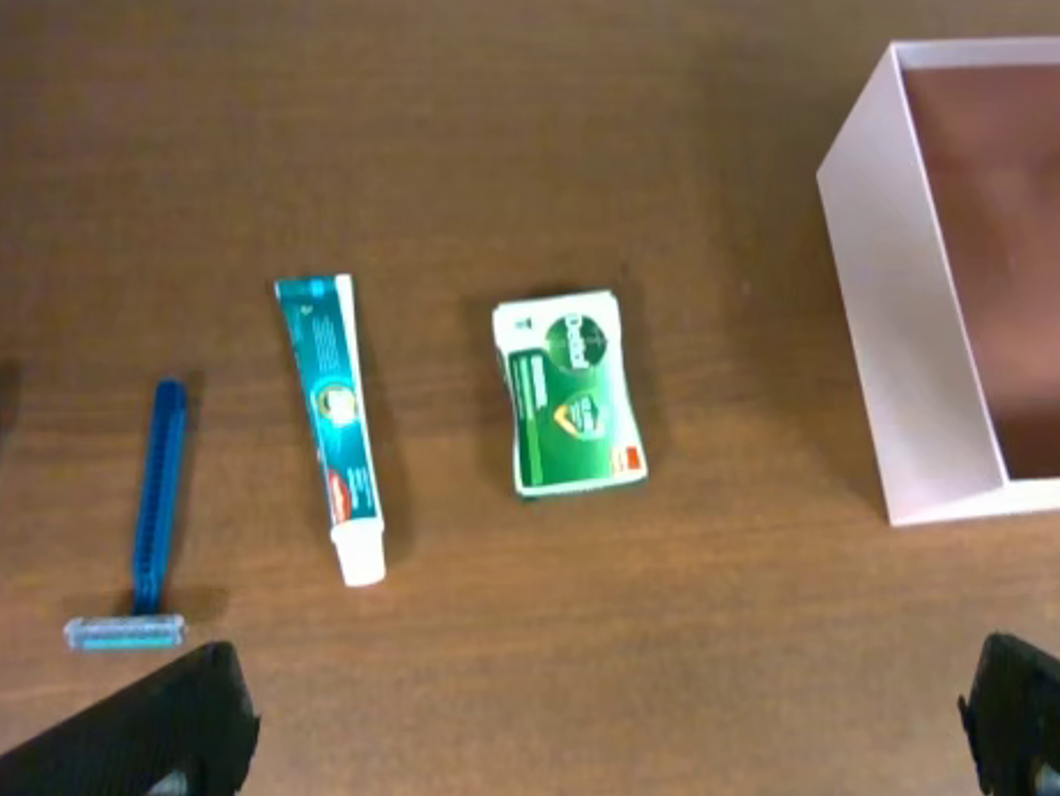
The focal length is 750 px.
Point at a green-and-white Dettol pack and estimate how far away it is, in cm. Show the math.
Location: (559, 334)
Edges: (557, 298), (583, 490)
Apparent size = √((583 - 557)² + (490 - 298)²) = 194 px
Physical size ≈ 8.8 cm
Distance from the camera = focal length · physical size / apparent size = 750 · 8.8 / 194 = 34.0 cm
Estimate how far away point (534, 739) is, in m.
0.306
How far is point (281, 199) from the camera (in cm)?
37.2
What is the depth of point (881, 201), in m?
0.326
